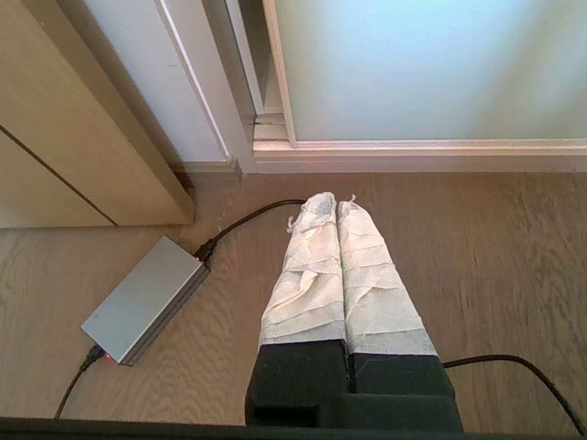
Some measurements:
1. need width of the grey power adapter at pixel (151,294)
10.8 cm
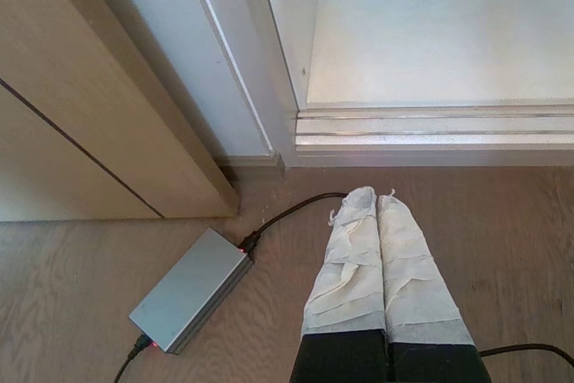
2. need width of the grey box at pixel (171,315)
10.8 cm
